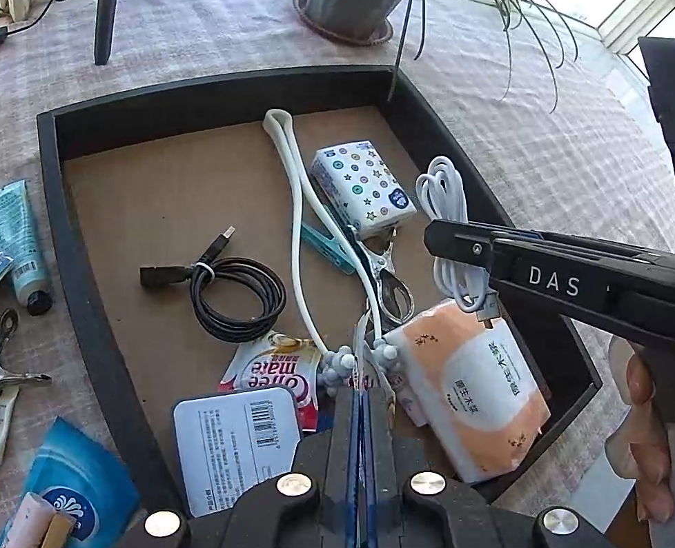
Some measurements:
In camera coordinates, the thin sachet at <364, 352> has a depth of 9.4 in.
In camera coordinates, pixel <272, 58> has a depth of 15.4 in.
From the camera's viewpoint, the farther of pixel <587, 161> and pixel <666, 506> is pixel <587, 161>.
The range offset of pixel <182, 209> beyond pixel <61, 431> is 3.5 in.
